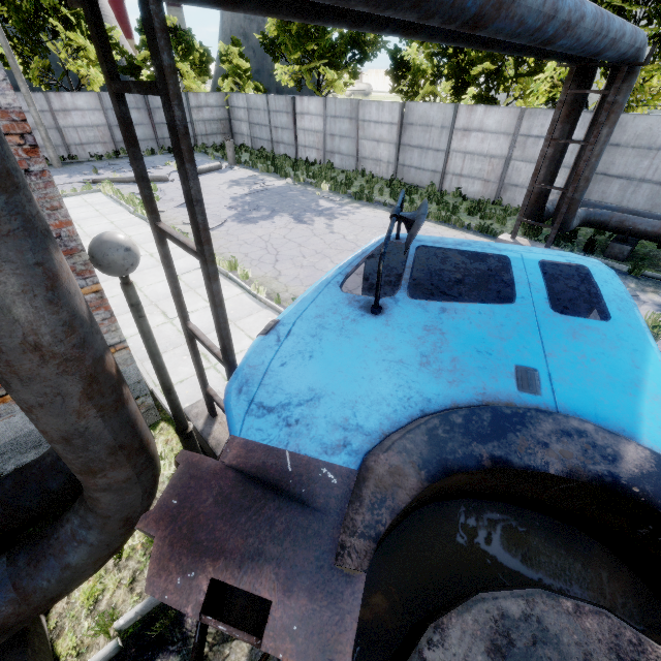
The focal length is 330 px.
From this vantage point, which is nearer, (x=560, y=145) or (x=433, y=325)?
(x=433, y=325)

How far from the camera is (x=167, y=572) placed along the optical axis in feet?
4.03

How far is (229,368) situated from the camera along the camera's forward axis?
3057 mm

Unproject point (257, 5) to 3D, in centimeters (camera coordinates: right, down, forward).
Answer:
(-59, -263, 268)

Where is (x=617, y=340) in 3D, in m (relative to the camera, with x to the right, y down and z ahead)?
(1.66, 0.06, 1.92)

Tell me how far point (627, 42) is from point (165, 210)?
1462 centimetres

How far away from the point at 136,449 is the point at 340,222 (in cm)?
1176

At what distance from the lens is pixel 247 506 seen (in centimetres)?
137

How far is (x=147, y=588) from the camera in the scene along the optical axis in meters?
1.21

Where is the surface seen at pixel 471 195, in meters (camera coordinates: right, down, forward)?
(6.78, -6.48, 15.88)

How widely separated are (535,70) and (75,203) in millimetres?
21929

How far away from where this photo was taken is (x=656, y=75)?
12695 mm

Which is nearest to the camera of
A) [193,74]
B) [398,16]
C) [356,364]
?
[356,364]

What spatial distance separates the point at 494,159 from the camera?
14.6 metres

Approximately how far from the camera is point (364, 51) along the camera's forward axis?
1966 cm

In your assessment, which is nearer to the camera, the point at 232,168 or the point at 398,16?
the point at 398,16

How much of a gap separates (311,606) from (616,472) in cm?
131

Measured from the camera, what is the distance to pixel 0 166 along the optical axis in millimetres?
1489

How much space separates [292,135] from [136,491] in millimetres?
25058

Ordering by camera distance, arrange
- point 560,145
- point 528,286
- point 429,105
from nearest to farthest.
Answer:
point 528,286 → point 560,145 → point 429,105

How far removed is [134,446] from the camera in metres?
2.59

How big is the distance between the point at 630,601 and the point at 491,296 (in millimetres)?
2378
